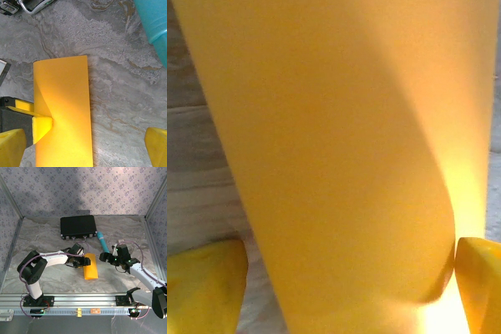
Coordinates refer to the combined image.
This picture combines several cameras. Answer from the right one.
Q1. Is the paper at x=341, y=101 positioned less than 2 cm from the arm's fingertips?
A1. No.

